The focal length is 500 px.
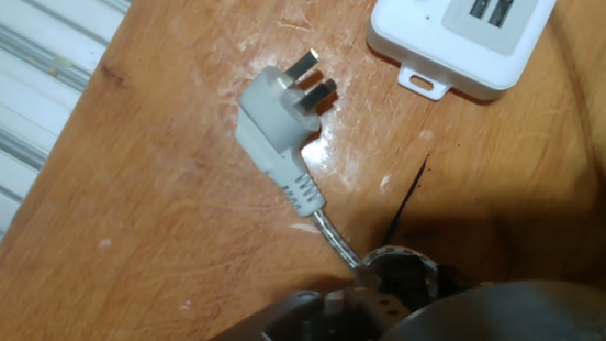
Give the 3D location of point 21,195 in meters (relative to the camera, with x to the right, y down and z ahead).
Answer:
(-0.141, 0.012, 0.255)

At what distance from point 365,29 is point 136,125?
0.12 meters

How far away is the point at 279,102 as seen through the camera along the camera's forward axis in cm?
21.2

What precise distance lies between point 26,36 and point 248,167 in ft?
0.43

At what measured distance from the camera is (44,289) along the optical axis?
0.25 m

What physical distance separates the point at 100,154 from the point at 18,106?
4.9 centimetres

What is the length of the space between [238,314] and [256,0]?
0.15m

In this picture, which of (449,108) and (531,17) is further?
(449,108)

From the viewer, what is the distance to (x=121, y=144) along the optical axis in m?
0.25

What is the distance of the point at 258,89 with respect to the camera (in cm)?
21.5

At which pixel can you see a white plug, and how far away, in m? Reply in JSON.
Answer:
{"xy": [280, 119], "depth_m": 0.214}

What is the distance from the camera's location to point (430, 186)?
0.24m

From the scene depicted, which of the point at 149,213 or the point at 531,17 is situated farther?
the point at 149,213

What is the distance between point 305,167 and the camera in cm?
23.4

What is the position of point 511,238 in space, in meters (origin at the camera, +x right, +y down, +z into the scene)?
(0.101, 0.033, 0.240)

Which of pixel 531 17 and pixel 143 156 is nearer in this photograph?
pixel 531 17

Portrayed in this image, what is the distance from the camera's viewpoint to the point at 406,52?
0.717 ft

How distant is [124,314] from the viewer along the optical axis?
0.25m

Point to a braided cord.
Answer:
(335, 240)
